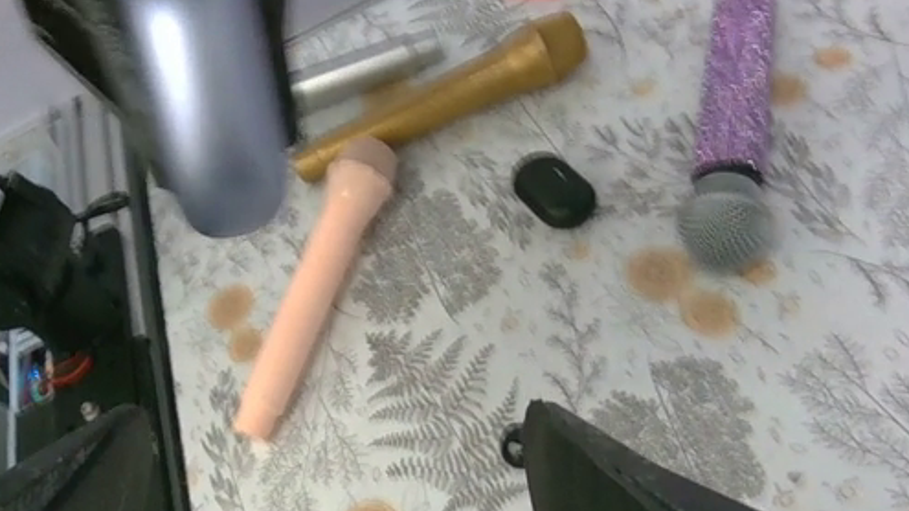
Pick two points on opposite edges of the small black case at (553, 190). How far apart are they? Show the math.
Actual size ≈ 6.2 cm
Opposite edges: (523, 159), (585, 222)
Size in pixels = √((585 − 523)² + (222 − 159)²) = 88 px
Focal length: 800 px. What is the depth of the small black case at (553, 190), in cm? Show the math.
Depth = focal length × actual size ÷ size in pixels = 800 × 6.2 ÷ 88 = 56.4 cm
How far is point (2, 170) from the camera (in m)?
0.81
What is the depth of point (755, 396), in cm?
43.3
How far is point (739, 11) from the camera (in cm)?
52.4
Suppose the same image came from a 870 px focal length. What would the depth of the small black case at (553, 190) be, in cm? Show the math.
Depth = focal length × actual size ÷ size in pixels = 870 × 6.2 ÷ 88 = 61.3 cm
